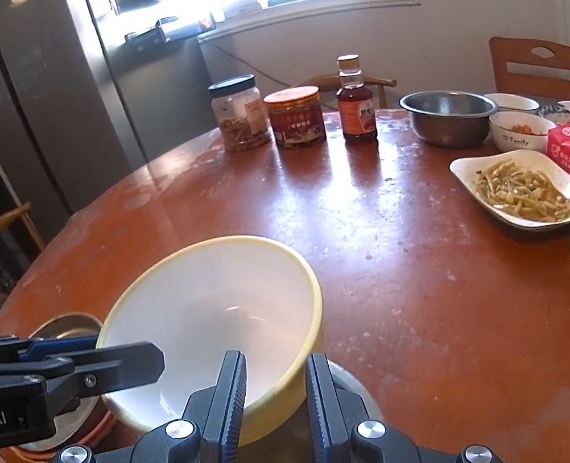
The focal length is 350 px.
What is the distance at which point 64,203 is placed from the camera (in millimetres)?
1266

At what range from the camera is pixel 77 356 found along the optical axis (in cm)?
11.2

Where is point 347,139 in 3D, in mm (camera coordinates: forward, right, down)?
(596, 109, -163)

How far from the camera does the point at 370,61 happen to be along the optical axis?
49.70 inches

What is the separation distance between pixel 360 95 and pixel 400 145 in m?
0.106

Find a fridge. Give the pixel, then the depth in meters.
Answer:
(57, 64), 0.858 meters

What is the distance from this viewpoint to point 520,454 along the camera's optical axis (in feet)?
0.494

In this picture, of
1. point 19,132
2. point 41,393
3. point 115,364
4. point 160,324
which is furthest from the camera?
point 19,132

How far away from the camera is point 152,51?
3.547ft

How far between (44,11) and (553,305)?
134.4 cm

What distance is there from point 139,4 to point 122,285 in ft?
3.651

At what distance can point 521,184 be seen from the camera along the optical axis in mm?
362

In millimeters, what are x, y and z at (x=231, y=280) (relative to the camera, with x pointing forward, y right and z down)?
(189, -29, 27)

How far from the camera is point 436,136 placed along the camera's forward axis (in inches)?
19.90

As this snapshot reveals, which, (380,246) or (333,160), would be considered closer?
(380,246)

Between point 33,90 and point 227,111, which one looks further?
point 33,90

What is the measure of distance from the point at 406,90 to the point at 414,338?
4.210 feet

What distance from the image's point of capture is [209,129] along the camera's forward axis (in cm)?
144.6
